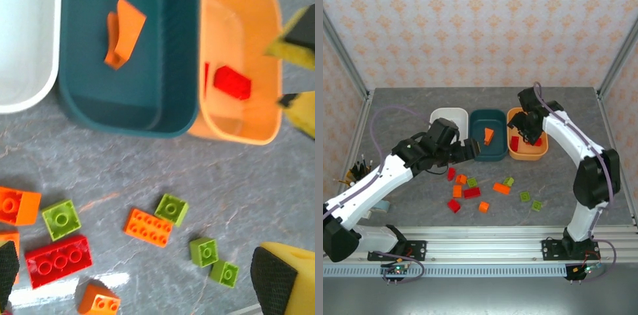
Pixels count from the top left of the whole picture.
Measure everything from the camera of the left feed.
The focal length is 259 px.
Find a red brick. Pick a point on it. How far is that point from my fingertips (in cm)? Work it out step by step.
Where the fingertips would meet: at (134, 253), depth ~ 9.4 cm
Red brick: at (59, 260), depth ~ 26.9 cm
Forward = object depth - fingertip depth = 26.9 - 9.4 = 17.5 cm
Right of the fingertips ~ -7.6 cm
Down from the fingertips ~ 7.3 cm
Distance = sqrt(forward**2 + right**2 + down**2) = sqrt(17.5**2 + (-7.6)**2 + 7.3**2) = 20.4 cm
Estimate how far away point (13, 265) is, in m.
0.09
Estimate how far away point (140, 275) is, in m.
0.33
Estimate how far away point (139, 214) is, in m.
0.32
